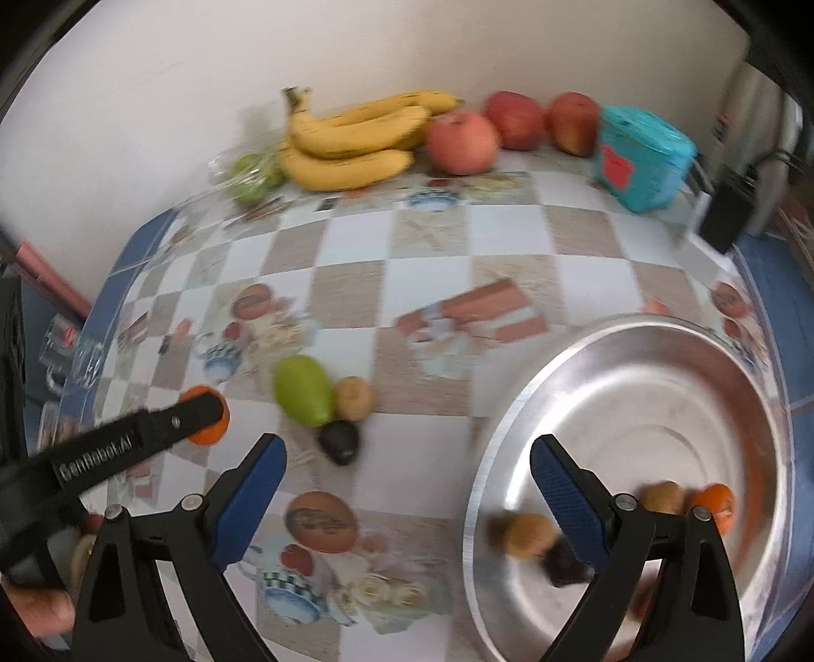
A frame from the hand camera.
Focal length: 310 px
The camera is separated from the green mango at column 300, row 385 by 18 cm.
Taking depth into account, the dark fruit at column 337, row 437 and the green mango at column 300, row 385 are 4 cm apart.
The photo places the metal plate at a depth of 15 cm.
